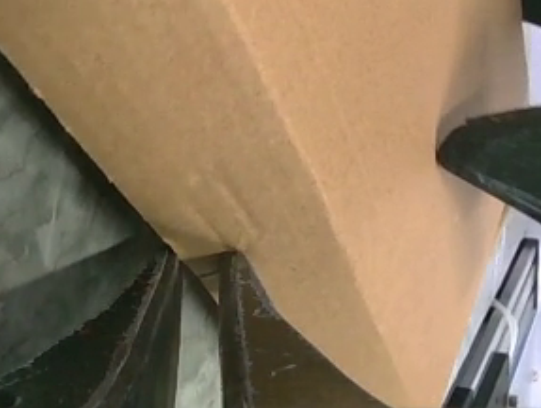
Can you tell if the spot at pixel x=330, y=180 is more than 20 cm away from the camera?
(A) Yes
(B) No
B

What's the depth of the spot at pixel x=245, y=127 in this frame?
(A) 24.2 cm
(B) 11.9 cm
B

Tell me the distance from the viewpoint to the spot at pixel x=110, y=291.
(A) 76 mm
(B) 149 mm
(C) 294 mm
B

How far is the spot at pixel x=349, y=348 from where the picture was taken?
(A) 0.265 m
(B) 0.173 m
B

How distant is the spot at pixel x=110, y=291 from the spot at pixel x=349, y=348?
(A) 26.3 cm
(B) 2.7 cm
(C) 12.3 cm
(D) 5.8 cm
D

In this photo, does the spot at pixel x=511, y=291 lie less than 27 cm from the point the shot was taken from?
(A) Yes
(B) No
B

